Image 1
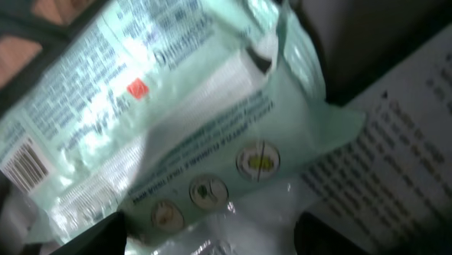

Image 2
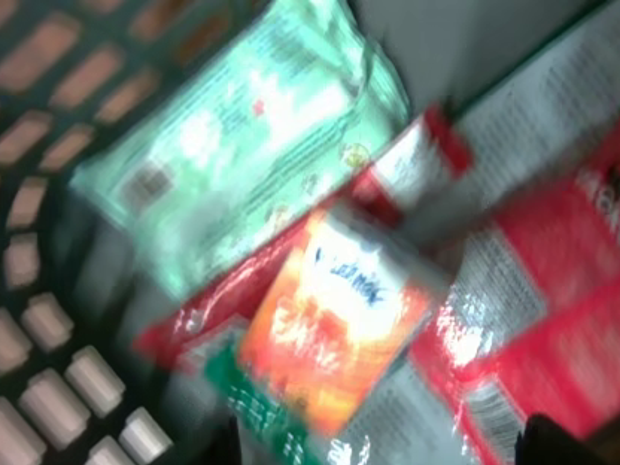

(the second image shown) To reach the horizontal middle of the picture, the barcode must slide left.
